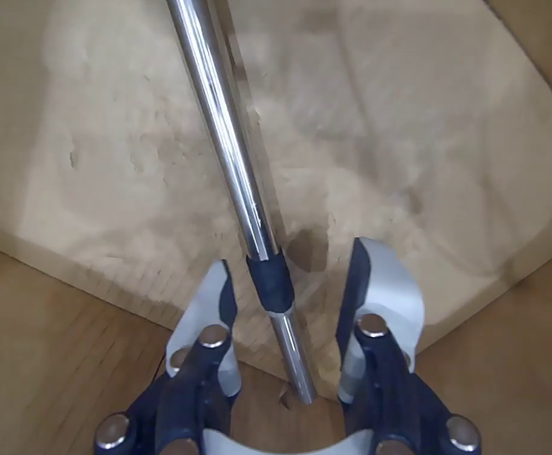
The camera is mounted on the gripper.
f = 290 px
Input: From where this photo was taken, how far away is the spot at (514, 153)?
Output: 0.164 m
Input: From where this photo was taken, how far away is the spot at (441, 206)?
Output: 0.183 m
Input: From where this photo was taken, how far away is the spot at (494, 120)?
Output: 0.157 m
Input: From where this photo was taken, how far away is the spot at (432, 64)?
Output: 0.146 m
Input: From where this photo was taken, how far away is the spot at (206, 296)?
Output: 0.110 m
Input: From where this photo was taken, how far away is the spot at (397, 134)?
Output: 0.163 m
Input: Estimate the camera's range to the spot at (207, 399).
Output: 0.076 m
